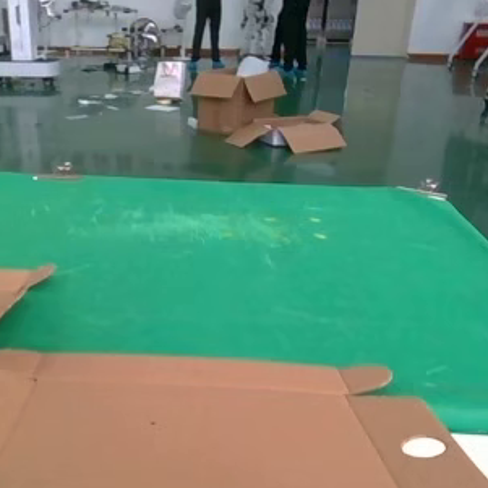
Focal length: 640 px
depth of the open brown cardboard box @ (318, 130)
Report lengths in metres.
I'd say 3.611 m.
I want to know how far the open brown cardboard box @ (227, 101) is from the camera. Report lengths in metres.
The open brown cardboard box @ (227, 101) sits about 3.793 m away.
